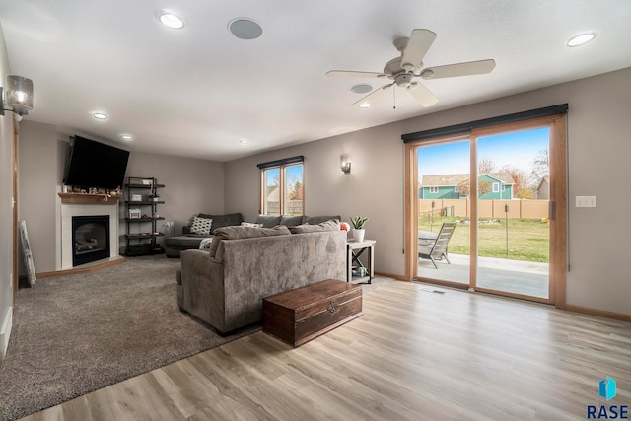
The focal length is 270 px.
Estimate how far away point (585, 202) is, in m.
3.001
